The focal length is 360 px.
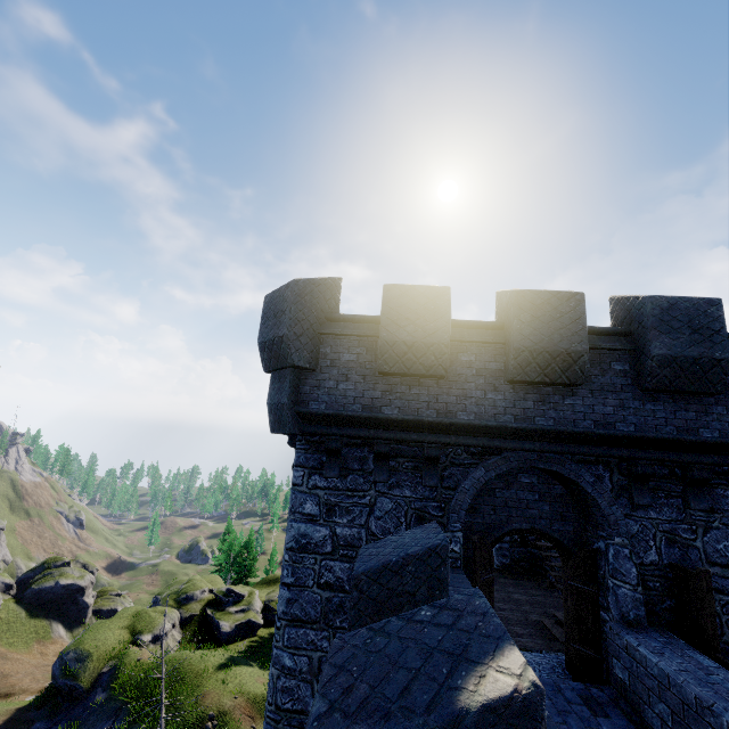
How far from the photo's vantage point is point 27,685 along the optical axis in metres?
24.5

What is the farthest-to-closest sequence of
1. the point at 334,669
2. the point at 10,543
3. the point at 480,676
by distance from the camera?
the point at 10,543, the point at 334,669, the point at 480,676

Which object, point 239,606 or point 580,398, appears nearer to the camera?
point 580,398

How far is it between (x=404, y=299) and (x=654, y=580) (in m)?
7.02

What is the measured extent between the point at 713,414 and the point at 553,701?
19.1ft

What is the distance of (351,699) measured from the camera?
7.20 ft

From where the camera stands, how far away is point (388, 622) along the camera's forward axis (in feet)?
9.89

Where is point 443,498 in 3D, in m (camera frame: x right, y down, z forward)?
(1.59, 2.69, 7.32)

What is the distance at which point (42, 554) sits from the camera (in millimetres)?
78375

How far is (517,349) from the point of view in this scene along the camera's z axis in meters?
6.93

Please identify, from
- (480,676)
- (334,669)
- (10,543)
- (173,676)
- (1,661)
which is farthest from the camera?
(10,543)

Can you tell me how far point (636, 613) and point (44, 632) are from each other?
45616 mm

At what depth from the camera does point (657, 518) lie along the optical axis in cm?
698

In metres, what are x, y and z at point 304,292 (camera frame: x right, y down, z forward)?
(-1.25, -1.51, 7.63)

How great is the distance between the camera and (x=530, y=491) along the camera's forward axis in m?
8.19

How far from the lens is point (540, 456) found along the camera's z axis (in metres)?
7.31

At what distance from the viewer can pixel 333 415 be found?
7.34 metres

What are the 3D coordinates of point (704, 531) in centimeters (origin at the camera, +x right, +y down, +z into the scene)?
(641, 315, 688)

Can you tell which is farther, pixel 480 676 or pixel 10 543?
pixel 10 543

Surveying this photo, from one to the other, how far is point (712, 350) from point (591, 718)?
6475mm

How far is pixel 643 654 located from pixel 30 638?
44757 millimetres

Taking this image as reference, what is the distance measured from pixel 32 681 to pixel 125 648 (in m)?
9.17

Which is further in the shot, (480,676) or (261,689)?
(261,689)
